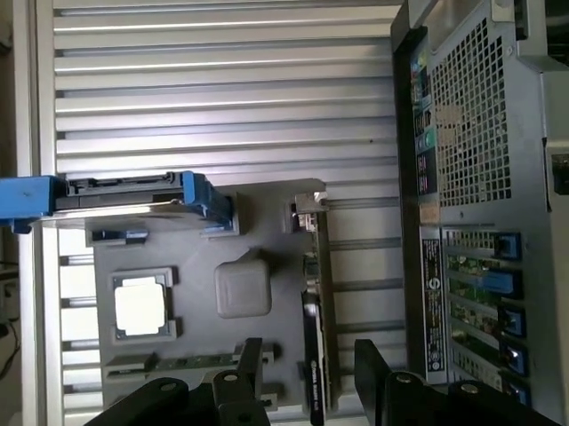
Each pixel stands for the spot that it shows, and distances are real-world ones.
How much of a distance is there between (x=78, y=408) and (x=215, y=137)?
11.32 inches

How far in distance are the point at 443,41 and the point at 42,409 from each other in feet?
1.55

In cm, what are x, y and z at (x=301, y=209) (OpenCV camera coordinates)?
(1.0, -0.5, 20.6)

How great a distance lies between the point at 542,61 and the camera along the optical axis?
17.5 cm

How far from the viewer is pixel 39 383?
0.33 m

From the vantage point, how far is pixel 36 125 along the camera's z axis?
0.34 m

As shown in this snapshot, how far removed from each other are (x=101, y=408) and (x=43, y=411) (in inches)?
2.21

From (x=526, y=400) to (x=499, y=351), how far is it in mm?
28

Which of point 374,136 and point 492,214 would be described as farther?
point 374,136

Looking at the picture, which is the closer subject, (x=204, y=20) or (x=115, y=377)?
(x=115, y=377)

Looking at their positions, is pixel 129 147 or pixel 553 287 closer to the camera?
pixel 553 287

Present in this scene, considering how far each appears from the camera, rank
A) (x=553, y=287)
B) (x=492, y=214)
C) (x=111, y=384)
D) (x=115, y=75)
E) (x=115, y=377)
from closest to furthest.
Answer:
(x=553, y=287), (x=492, y=214), (x=115, y=377), (x=111, y=384), (x=115, y=75)

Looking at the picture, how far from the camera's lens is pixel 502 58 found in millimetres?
192

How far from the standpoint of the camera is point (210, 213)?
0.697ft

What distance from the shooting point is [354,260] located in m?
0.33

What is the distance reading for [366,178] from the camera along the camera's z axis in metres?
0.34

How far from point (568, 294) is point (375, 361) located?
112mm

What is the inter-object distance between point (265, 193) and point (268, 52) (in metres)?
0.14

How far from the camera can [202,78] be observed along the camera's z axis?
340mm

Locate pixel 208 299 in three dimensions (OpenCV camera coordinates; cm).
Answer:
(-6.9, 7.6, 32.0)

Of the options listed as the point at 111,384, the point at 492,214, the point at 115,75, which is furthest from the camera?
the point at 115,75

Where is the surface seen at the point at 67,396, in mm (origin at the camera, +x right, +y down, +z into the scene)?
(-205, 169, 326)

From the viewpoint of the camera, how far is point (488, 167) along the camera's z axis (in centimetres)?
21.5
